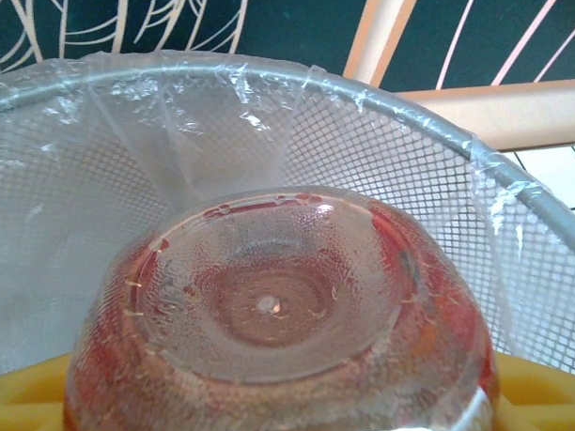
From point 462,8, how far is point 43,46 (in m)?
0.326

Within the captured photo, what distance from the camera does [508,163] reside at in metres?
0.127

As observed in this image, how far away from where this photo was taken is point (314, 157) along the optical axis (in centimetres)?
15.0

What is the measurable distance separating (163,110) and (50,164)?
43 mm

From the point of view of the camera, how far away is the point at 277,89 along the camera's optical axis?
132 millimetres

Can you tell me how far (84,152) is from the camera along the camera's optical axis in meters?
0.130

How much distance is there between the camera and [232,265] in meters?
0.079

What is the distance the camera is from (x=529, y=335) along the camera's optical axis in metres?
0.131

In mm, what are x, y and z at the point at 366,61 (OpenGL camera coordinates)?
(72, 140, -337)

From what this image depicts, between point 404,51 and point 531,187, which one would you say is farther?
point 404,51

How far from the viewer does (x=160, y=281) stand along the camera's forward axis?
72mm

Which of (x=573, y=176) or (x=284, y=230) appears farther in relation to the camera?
(x=573, y=176)

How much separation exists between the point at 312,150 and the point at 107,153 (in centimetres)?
7.7

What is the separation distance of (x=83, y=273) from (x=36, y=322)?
0.027 metres

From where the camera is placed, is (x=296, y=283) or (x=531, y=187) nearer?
(x=296, y=283)

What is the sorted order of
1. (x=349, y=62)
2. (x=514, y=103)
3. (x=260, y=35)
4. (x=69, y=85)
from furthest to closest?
(x=514, y=103)
(x=349, y=62)
(x=260, y=35)
(x=69, y=85)

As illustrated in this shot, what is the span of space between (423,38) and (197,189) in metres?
0.274

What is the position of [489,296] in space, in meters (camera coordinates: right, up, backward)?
(0.076, -0.030, -0.139)

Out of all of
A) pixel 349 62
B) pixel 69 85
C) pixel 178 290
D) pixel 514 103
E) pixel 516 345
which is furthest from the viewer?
pixel 514 103

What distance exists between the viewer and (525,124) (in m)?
0.492

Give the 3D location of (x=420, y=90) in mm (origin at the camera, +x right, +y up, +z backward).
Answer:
(139, 131, -389)

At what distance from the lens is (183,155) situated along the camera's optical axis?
0.147 meters

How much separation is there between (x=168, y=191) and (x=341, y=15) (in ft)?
0.714
